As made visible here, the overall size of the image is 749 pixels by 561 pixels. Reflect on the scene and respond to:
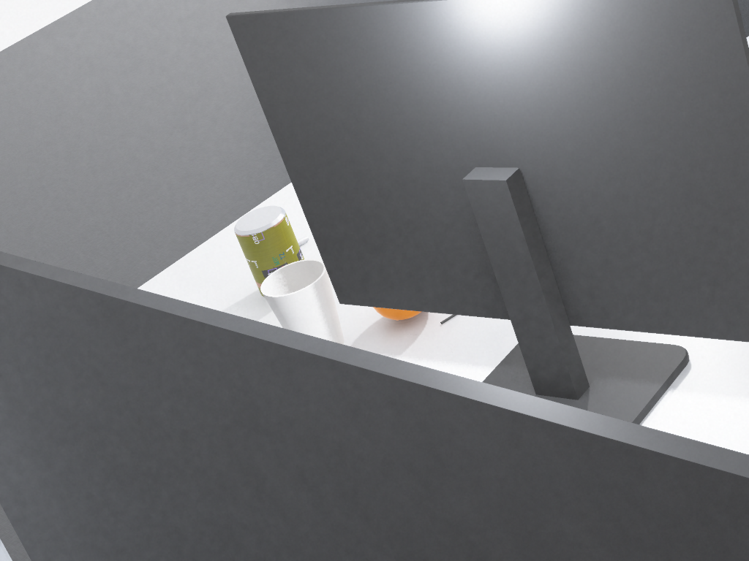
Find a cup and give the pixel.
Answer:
[304,299]

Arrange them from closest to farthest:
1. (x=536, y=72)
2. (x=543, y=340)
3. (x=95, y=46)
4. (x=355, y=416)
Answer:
1. (x=355, y=416)
2. (x=536, y=72)
3. (x=543, y=340)
4. (x=95, y=46)

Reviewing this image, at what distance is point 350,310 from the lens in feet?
6.74

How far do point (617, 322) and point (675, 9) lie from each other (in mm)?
378

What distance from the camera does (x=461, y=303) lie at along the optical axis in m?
1.75

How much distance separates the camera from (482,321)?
6.287 feet

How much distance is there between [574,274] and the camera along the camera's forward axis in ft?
5.31

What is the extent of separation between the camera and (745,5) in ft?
11.34

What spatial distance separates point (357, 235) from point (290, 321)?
7.72 inches

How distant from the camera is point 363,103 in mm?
1663

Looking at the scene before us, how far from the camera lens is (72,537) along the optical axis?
82.35 inches

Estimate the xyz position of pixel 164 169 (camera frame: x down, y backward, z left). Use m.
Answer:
(-0.333, -4.713, 0.625)

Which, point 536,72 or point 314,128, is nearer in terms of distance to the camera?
point 536,72

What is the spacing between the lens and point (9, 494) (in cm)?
219.4

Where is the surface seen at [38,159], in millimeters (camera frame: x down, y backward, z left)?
(-397, -5187, 1103)

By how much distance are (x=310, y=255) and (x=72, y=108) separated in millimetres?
3502

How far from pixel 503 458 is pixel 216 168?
11.356 ft

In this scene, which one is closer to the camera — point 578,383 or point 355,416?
point 355,416
